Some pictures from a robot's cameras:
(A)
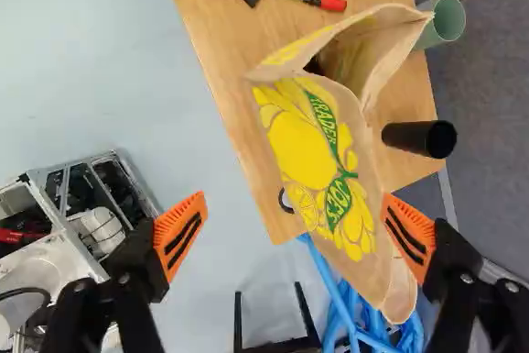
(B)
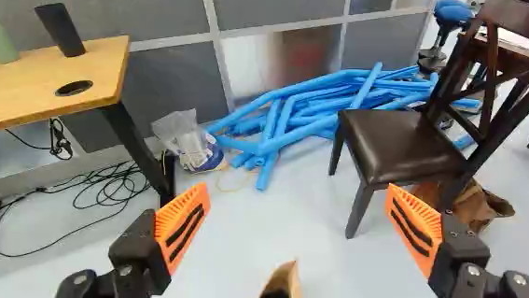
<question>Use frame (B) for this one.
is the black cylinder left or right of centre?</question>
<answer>Left.</answer>
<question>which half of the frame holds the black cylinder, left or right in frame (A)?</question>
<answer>Right.</answer>
